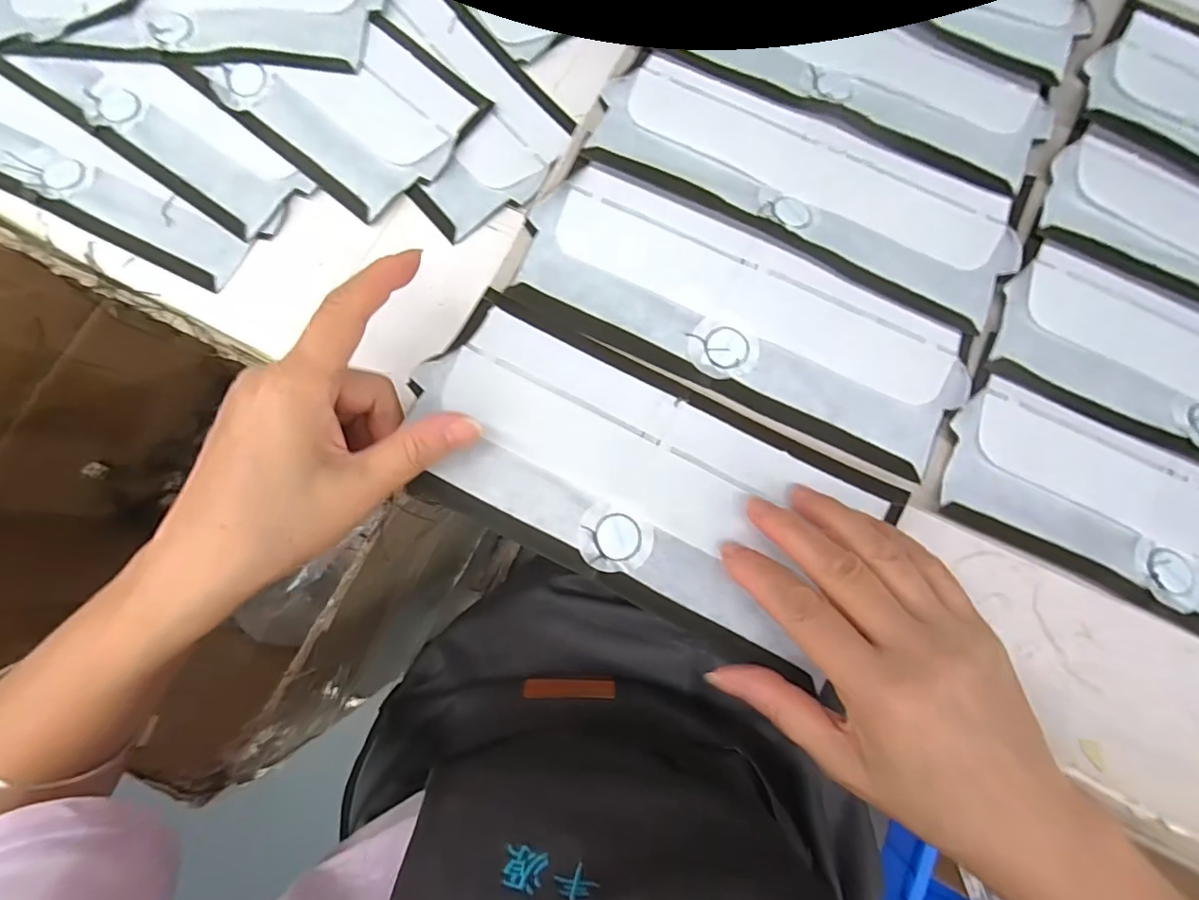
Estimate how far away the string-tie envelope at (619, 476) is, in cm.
25.8
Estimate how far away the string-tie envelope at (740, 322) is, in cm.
27.8
